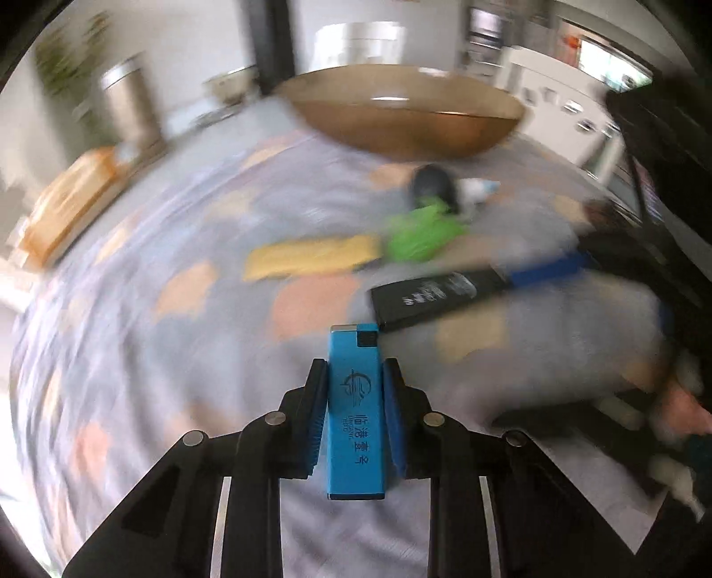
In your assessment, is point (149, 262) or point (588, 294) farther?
point (149, 262)

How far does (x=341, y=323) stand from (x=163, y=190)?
27.7 cm

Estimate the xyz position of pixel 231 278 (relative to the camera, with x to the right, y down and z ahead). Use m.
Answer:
(-0.081, -0.013, 0.168)

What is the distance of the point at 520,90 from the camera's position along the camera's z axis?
463 millimetres

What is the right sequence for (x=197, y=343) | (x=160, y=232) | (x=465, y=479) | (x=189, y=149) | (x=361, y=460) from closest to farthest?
(x=465, y=479), (x=361, y=460), (x=197, y=343), (x=160, y=232), (x=189, y=149)

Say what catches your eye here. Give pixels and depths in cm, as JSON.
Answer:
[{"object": "flat blue plastic lighter", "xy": [355, 414], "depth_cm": 10.4}, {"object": "patterned cloth desk", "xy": [178, 356], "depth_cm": 13.7}]

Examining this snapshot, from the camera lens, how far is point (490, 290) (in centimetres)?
14.4

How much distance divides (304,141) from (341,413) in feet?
0.951

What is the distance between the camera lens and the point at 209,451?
0.064 meters

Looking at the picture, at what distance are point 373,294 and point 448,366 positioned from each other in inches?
2.18

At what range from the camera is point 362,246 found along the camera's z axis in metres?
0.163

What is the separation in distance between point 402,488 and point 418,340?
0.076m

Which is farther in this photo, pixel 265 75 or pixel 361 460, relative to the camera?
pixel 265 75

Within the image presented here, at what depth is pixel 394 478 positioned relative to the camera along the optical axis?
0.102m

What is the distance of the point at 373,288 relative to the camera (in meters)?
0.150

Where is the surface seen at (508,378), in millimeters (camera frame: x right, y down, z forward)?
(82, 43, 124)

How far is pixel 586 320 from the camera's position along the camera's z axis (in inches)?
5.41

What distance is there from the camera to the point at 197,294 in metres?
0.162
